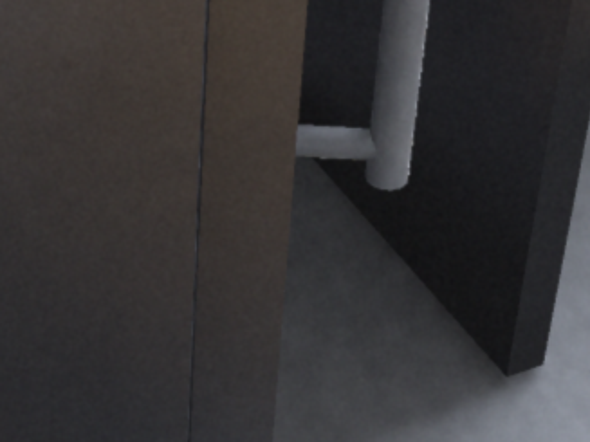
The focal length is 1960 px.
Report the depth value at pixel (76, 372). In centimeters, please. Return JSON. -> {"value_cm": 31.6}
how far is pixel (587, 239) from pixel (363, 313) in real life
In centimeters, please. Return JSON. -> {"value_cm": 9.1}
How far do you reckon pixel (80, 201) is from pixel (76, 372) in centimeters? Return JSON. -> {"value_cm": 3.5}
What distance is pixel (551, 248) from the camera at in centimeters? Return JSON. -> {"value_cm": 59.5}
